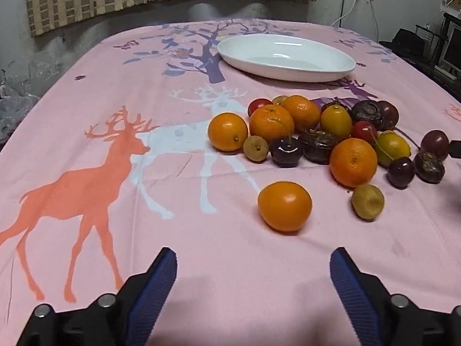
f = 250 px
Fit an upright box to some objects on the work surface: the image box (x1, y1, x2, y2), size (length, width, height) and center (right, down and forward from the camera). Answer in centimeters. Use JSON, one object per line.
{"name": "orange fruit", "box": [257, 181, 313, 233], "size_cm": [3.6, 2.5, 2.7], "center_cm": [3.7, 2.7, 16.6]}

